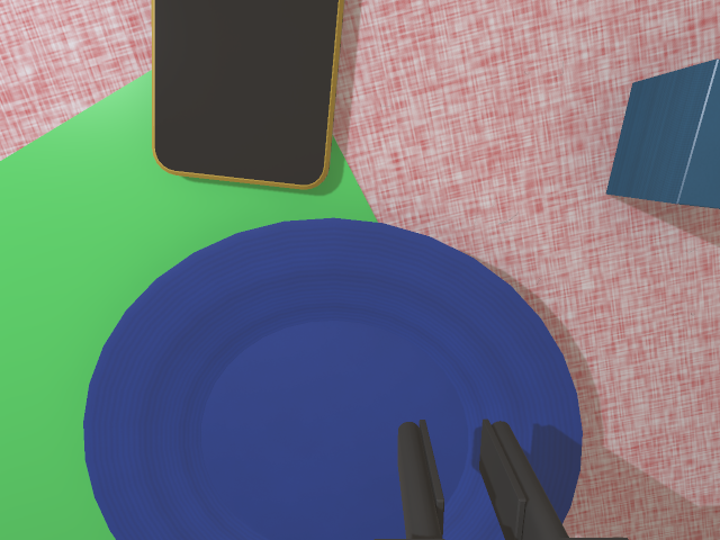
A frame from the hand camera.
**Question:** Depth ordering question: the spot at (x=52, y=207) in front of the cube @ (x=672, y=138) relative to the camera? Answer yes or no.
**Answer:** no

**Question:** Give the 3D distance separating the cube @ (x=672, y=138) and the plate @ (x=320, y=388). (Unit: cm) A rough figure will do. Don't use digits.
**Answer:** eighteen centimetres

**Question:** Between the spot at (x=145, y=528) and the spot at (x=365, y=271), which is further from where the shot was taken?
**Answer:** the spot at (x=145, y=528)

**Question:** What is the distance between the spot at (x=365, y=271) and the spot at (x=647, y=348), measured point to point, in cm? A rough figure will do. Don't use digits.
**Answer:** fourteen centimetres

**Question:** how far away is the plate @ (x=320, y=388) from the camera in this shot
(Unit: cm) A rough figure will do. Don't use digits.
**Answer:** twenty-two centimetres

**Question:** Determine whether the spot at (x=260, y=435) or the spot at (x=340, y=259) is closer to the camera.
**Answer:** the spot at (x=340, y=259)

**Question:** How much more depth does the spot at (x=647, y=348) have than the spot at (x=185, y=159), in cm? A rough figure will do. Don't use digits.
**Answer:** three centimetres

